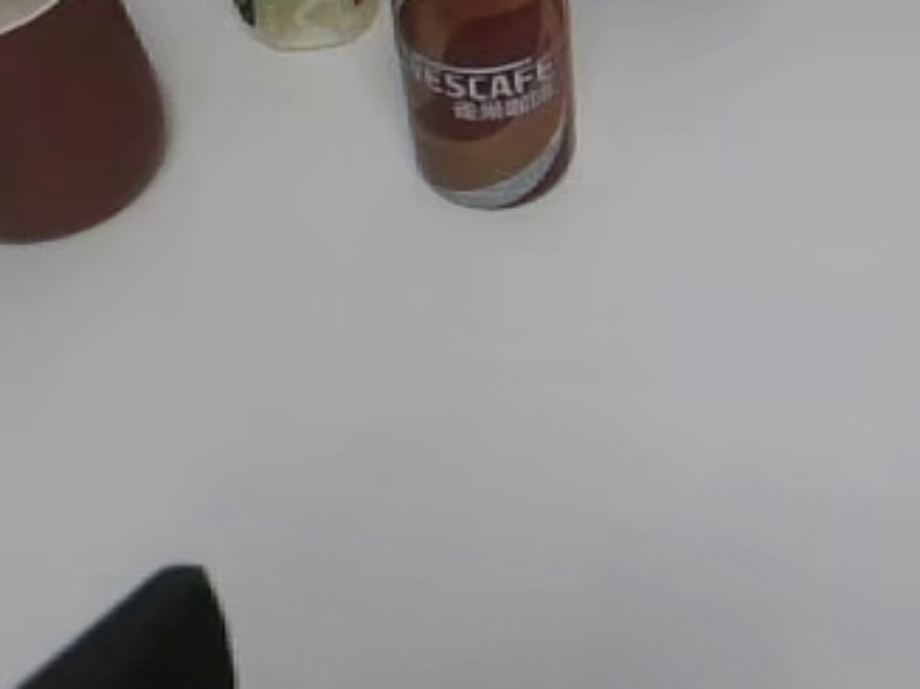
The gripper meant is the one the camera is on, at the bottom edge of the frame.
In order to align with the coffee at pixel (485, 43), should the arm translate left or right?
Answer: left
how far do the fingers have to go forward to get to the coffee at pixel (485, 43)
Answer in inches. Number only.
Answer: 12.6
